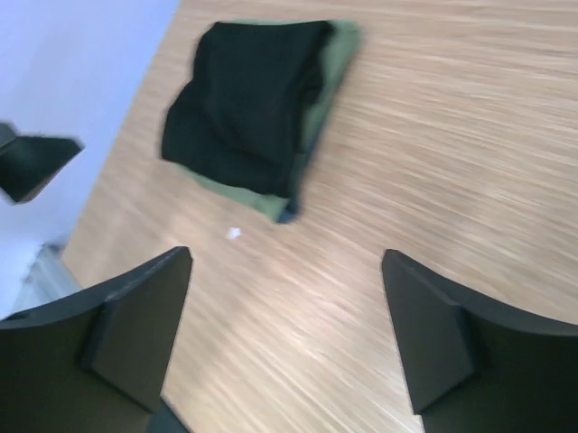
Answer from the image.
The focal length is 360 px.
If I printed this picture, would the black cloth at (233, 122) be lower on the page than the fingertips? no
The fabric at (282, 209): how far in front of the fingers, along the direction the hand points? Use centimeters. ~16.7 cm
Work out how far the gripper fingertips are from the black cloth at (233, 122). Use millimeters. ~278 mm
